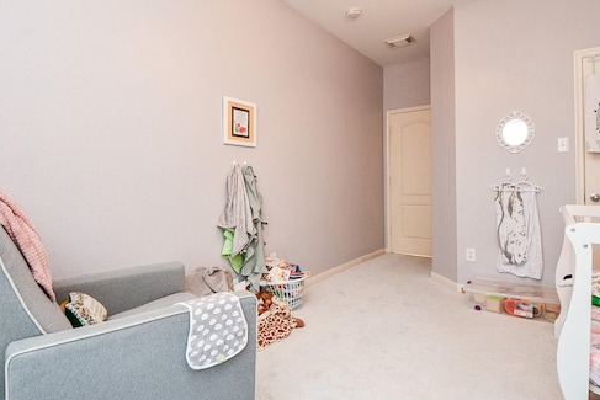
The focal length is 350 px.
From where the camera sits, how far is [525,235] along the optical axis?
3007 millimetres

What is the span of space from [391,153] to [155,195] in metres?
3.56

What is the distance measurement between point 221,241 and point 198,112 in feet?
3.09

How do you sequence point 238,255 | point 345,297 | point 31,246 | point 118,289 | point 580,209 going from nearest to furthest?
1. point 31,246
2. point 118,289
3. point 580,209
4. point 238,255
5. point 345,297

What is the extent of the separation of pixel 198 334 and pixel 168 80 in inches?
64.8

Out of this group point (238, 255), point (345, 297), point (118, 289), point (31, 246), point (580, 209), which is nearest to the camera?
point (31, 246)

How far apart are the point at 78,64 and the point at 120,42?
0.93 ft

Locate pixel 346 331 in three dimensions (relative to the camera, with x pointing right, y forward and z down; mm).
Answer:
(308, 2406, 876)

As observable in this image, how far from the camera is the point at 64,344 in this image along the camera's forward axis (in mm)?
961

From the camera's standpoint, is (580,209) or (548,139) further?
(548,139)

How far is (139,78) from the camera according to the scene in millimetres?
2015

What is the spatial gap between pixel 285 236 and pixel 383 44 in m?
2.61

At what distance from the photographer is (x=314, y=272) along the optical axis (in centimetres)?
360

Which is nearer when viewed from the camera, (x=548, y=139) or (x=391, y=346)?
(x=391, y=346)

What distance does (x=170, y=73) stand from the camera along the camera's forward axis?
218 cm

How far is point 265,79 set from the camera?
9.65ft

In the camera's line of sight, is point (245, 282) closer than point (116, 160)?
No

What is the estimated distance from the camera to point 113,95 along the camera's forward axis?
190cm

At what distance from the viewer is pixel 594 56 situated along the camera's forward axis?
8.93ft

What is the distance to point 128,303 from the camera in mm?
1773

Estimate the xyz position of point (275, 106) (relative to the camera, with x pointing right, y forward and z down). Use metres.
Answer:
(-0.22, 3.06, -0.83)

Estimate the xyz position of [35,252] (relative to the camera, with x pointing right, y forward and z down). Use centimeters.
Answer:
(-87, 113, 17)

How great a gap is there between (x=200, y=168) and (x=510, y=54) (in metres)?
2.77
